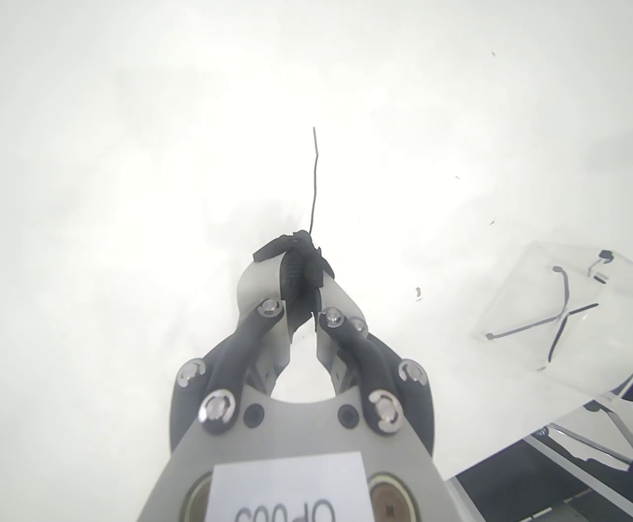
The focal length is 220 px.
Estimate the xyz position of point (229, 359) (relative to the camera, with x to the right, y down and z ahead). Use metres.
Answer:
(-0.024, 0.032, 0.070)

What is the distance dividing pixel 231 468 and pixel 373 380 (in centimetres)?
4.1

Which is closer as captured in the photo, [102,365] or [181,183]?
[181,183]

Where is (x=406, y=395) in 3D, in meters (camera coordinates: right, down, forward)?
(0.031, 0.042, 0.068)

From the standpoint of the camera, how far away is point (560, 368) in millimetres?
210

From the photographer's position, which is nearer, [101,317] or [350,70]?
[350,70]

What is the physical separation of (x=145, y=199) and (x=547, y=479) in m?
0.88

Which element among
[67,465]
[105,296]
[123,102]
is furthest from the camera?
[67,465]

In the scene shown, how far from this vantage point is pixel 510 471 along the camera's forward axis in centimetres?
50.0

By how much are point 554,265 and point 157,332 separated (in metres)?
0.32

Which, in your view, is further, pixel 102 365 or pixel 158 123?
pixel 102 365

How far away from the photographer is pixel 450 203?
0.16 metres

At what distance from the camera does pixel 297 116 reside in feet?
0.46

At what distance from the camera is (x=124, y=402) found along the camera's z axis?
0.576ft

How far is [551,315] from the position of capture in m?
0.20

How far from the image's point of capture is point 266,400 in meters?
0.06

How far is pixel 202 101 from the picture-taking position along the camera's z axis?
134 mm

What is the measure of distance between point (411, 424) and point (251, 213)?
0.14 m

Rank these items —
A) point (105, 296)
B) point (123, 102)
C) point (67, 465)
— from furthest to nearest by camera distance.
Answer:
1. point (67, 465)
2. point (105, 296)
3. point (123, 102)

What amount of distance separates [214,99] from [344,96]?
3.18 inches

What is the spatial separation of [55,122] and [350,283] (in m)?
0.21

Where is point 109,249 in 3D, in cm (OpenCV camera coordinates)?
(-13.1, -0.7, 14.8)

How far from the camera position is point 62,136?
131 mm
